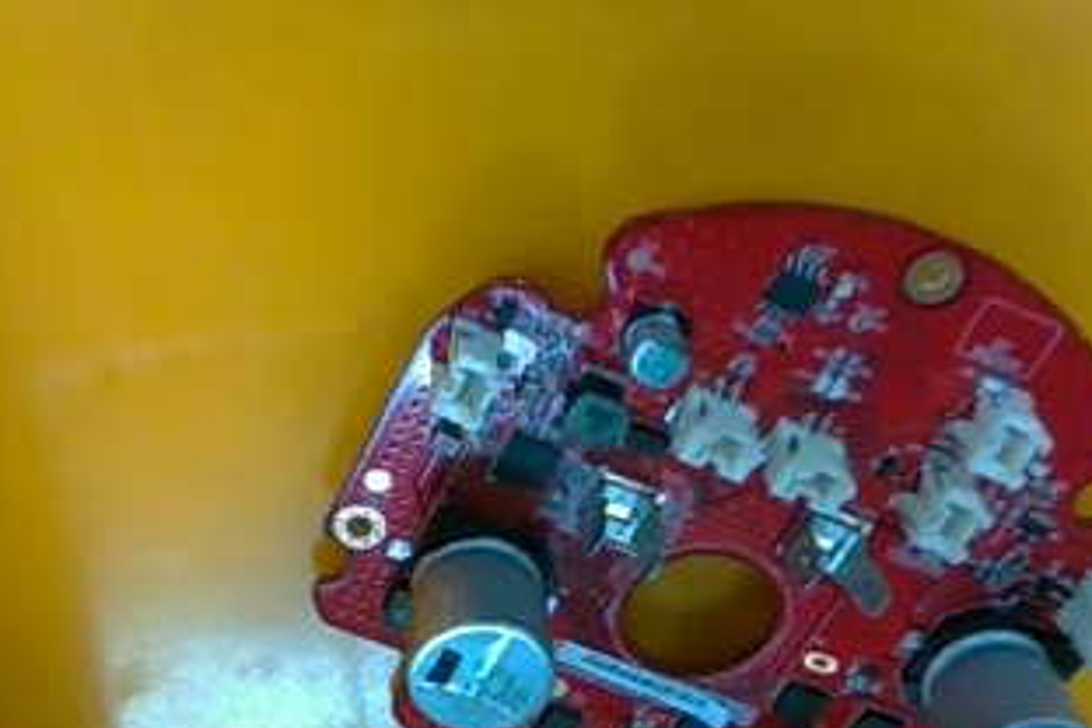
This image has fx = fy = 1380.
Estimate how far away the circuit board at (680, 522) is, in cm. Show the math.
Actual size ≈ 8.4 cm
Endpoints: (341, 542), (1071, 501)
Apparent size = sqrt((1071 - 341)^2 + (542 - 501)^2) = 731 px
Depth = focal length * actual size / apparent size = 1380 * 8.4 / 731 = 15.9 cm
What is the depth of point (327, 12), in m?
0.15
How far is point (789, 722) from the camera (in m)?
0.17
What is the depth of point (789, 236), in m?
0.14
